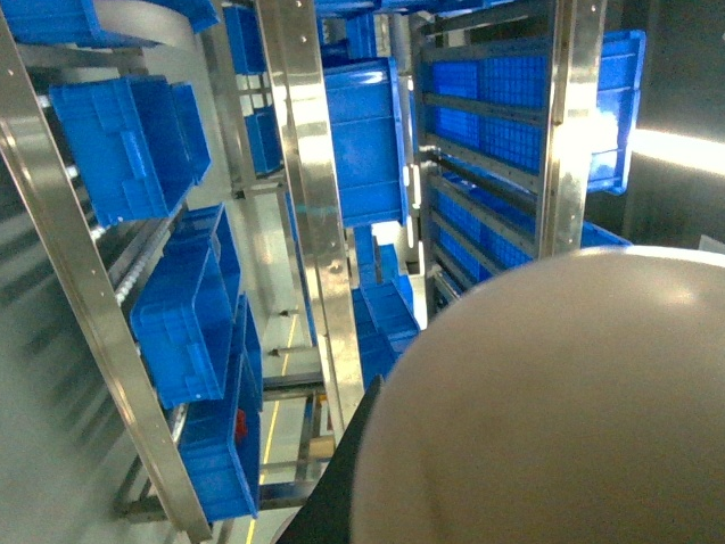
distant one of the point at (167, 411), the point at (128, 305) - the point at (167, 411)
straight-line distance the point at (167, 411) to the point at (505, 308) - 149 cm
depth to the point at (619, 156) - 107 cm
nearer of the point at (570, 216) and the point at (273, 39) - the point at (273, 39)
